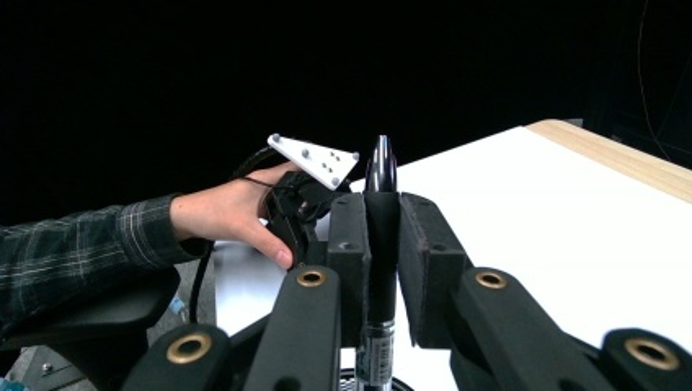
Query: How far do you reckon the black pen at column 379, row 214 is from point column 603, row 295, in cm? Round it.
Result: about 30 cm
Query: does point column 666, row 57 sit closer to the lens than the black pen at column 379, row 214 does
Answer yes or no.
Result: no
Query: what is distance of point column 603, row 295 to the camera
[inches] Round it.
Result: about 12 in
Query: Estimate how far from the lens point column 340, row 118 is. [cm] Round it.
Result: about 98 cm
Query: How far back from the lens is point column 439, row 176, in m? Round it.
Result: about 0.49 m
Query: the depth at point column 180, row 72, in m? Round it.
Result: about 0.81 m
